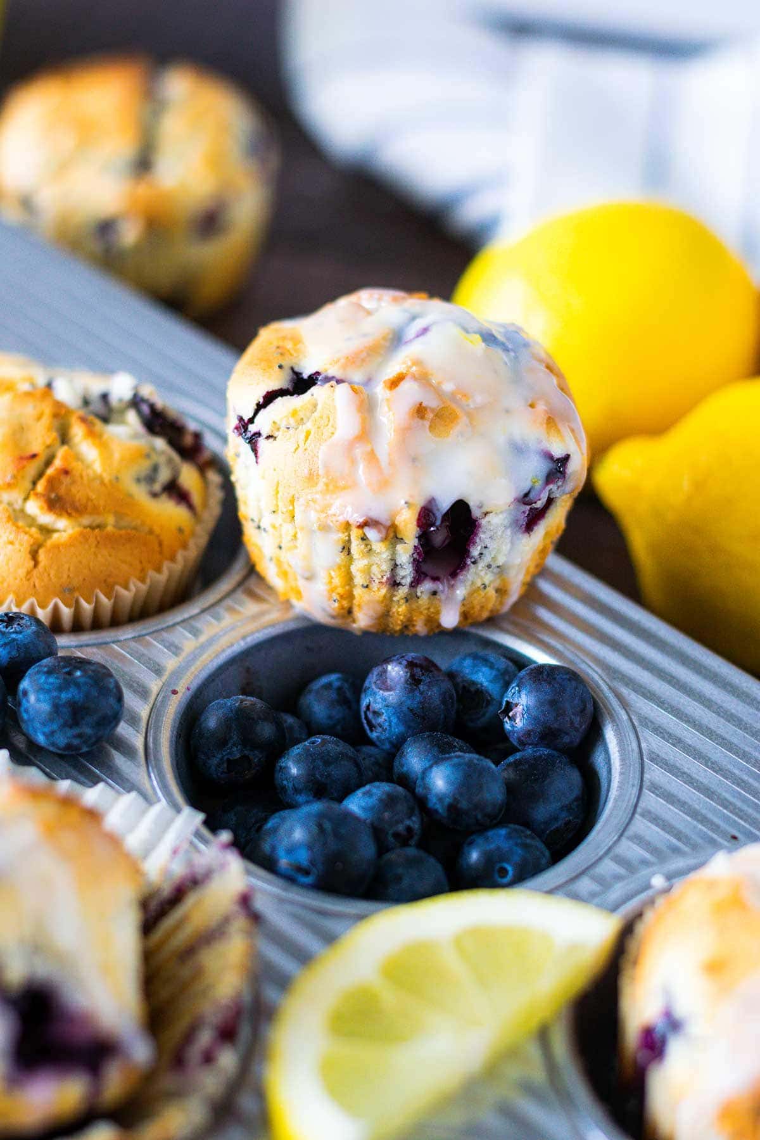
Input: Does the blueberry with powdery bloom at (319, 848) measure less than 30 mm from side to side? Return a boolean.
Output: true
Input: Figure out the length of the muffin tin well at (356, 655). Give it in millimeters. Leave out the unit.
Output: 75
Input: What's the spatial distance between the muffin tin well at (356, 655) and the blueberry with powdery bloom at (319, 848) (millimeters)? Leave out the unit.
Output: 62
